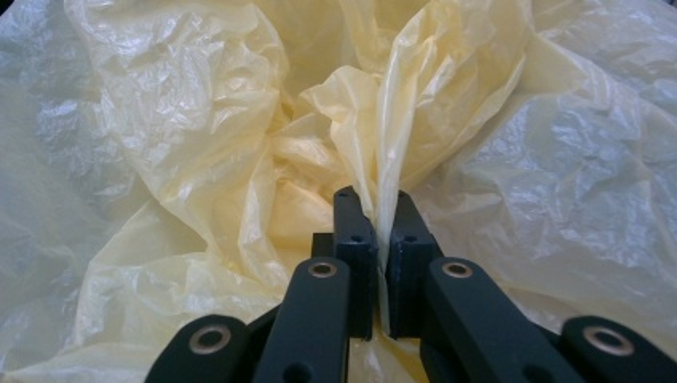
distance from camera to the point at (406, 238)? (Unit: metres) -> 0.083
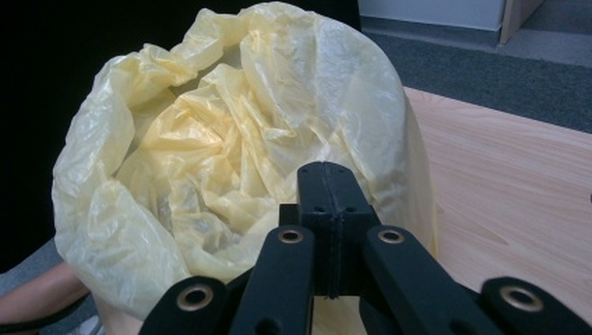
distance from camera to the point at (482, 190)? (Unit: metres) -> 0.369
